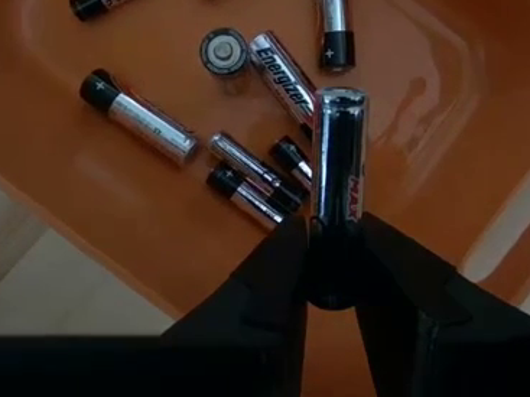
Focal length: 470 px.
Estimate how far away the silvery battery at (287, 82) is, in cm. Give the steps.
True span ≈ 1.3 cm
Edges: (274, 93), (302, 71)
Span in the image = √((302 - 274)² + (93 - 71)²) = 36 px
Depth = focal length × true span / span in the image = 470 × 1.3 / 36 = 17.0 cm
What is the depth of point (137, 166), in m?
0.180
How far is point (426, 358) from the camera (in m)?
0.062
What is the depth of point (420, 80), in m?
0.185
